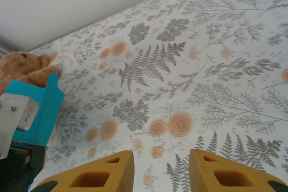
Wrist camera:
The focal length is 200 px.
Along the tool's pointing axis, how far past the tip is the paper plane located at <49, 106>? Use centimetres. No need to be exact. 22cm
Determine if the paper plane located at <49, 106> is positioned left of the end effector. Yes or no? Yes
